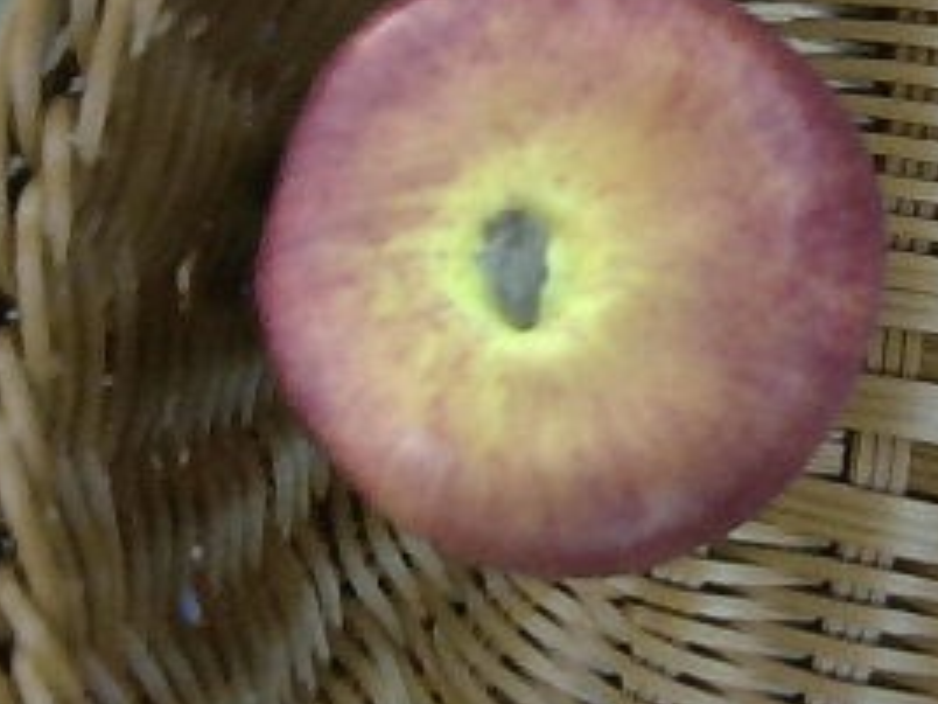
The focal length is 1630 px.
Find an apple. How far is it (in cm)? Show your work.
Position in the image: (568, 264)
Edge pixels: (276, 180), (862, 348)
Size in the image = √((862 − 276)² + (348 − 180)²) = 610 px
Actual size ≈ 6.5 cm
Distance from the camera = focal length × actual size / size in the image = 1630 × 6.5 / 610 = 17.4 cm
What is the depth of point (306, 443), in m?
0.228
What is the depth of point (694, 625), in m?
0.234
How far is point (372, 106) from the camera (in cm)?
17.1
